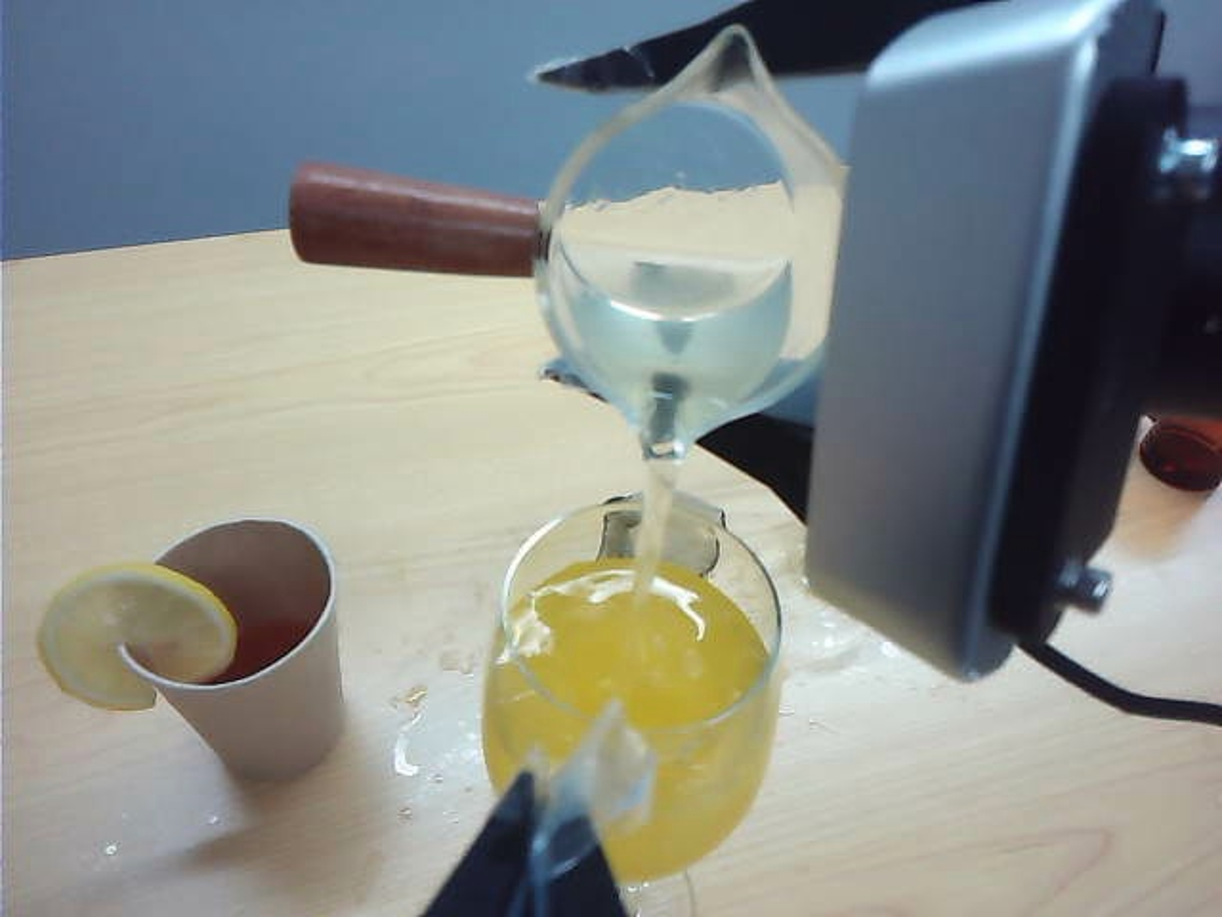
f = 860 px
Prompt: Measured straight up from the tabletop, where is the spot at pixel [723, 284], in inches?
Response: Its height is 10.9 inches.

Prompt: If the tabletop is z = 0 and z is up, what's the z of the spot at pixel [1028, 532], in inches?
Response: It's 11.7 inches up.

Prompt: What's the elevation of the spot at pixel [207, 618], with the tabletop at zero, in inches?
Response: Its height is 3.6 inches.

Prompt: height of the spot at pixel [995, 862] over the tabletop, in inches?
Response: It's 0.0 inches up.

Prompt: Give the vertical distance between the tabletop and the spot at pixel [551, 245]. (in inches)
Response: Its height is 10.9 inches.

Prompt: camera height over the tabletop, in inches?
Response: The camera is at 14.3 inches.

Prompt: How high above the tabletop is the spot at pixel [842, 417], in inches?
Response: It's 11.8 inches up.

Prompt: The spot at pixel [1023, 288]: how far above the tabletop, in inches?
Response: It's 12.6 inches up.

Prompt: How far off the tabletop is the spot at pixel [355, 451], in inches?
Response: It's 0.0 inches up.

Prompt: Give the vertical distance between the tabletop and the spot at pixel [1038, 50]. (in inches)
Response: It's 13.3 inches up.

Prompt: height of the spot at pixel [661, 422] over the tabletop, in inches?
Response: Its height is 9.8 inches.

